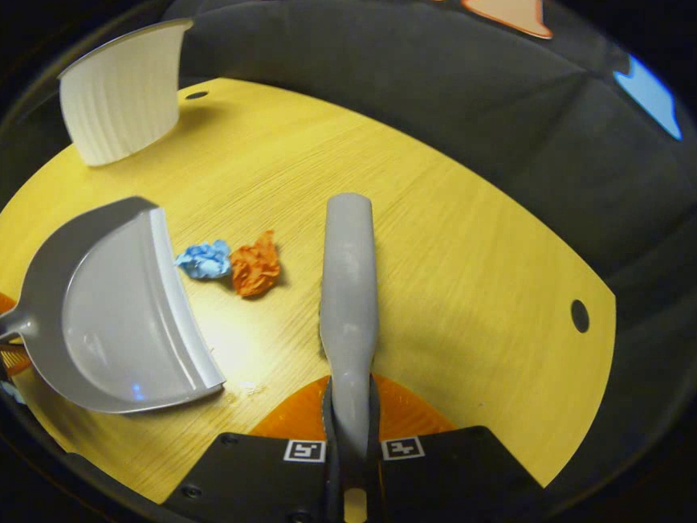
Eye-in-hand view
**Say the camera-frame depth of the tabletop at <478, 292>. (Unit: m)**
0.230

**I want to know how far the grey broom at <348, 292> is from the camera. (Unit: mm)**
126

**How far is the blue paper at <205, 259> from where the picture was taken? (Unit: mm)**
176

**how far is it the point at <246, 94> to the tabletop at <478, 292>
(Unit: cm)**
58.1

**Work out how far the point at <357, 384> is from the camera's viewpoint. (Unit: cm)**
10.3

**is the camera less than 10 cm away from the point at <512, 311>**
no

